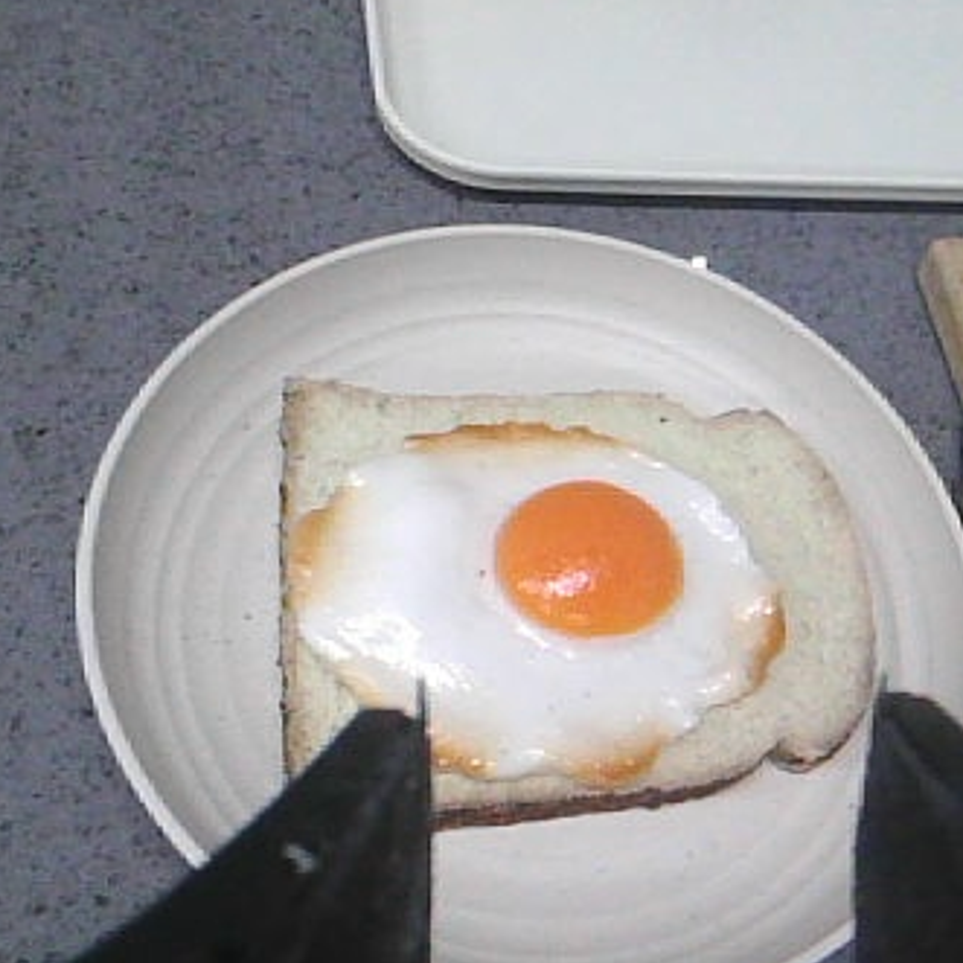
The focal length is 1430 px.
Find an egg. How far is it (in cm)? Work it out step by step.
Location: (568, 594)
Edge pixels: (394, 455), (673, 734)
Apparent size = √((673 - 394)² + (734 - 455)²) = 395 px
Real size ≈ 8.8 cm
Distance from the camera = focal length · real size / apparent size = 1430 · 8.8 / 395 = 31.9 cm
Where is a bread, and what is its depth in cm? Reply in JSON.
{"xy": [749, 458], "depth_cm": 34.9}
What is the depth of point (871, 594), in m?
0.339
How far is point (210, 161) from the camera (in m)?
0.395
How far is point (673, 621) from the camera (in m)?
0.314
